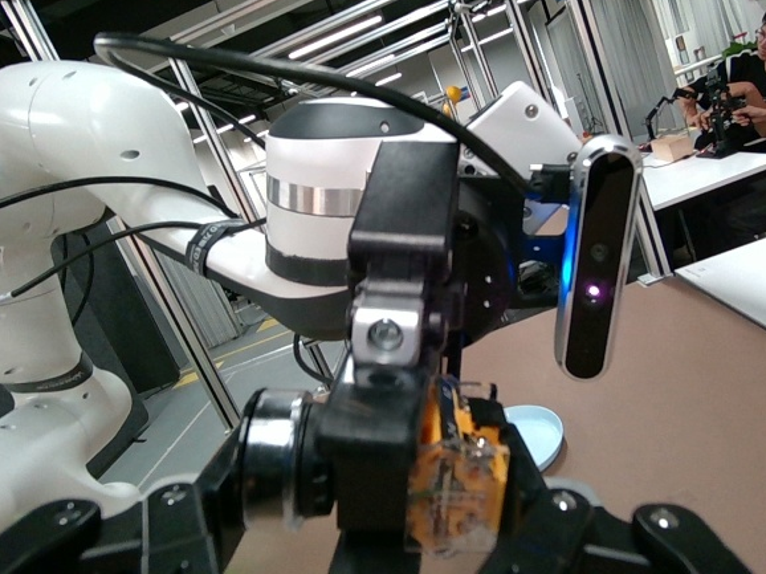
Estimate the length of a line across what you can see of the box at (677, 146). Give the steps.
Physical size ≈ 19.3 cm
Opposite edges: (653, 150), (692, 145)
Size in the image = √((692 - 653)² + (150 - 145)²) = 39 px
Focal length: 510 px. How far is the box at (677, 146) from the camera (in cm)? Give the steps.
Distance = focal length · physical size / size in the image = 510 · 19.3 / 39 = 252.4 cm
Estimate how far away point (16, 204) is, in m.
0.435
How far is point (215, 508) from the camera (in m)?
0.118
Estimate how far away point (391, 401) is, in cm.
12.6
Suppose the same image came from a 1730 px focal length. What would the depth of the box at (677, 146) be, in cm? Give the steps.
Distance = focal length · physical size / size in the image = 1730 · 19.3 / 39 = 856.1 cm
